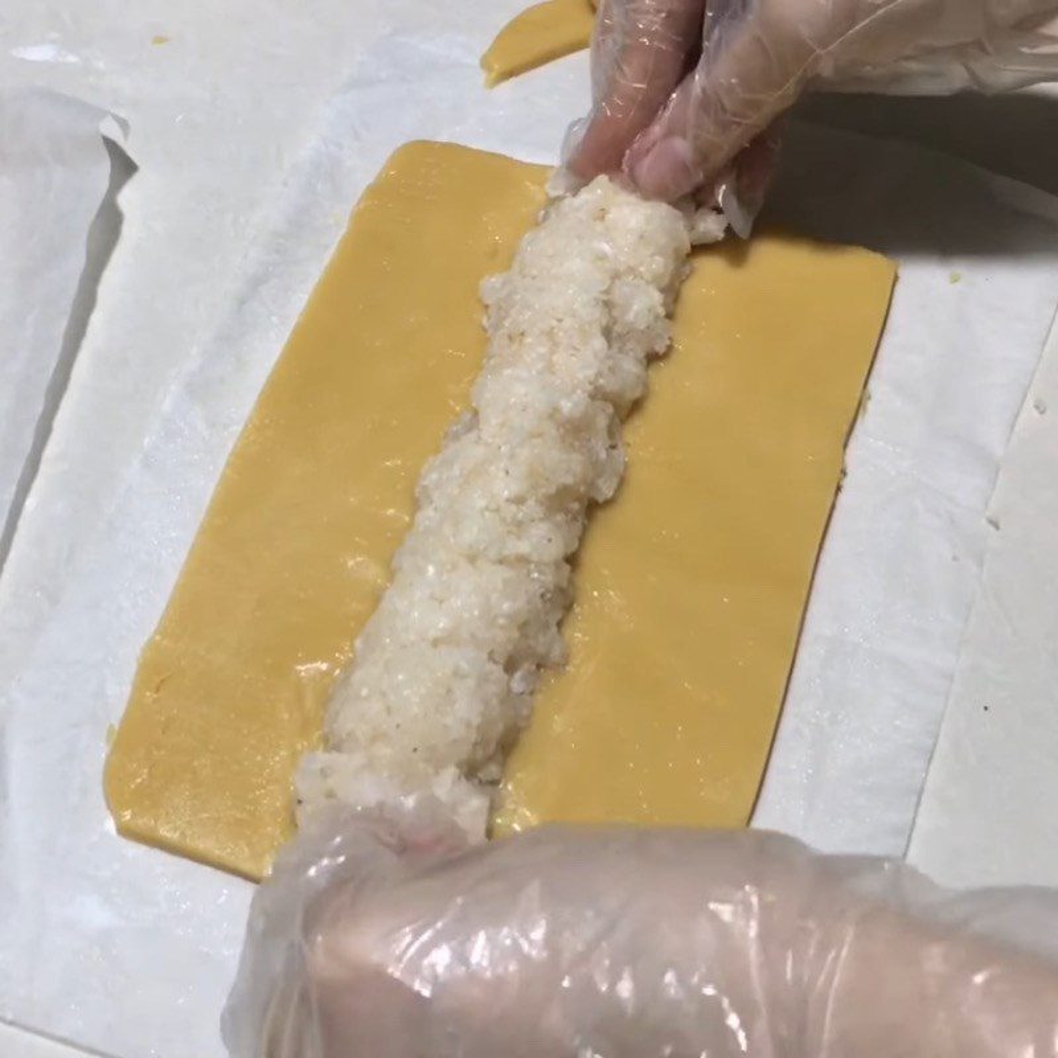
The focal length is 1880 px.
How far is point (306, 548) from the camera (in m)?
0.487
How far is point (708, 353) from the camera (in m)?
0.509
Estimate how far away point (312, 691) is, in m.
0.470
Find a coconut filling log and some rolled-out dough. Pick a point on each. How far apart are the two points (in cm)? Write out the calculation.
Coconut filling log: at (508, 511), depth: about 46.5 cm
Rolled-out dough: at (635, 566), depth: about 48.3 cm
Difference across the image: about 3.5 cm
Depth difference = 48.3 - 46.5 = 1.8 cm
Distance = sqrt(difference across the image^2 + depth difference^2) = sqrt(3.5^2 + 1.8^2) = 3.9 cm
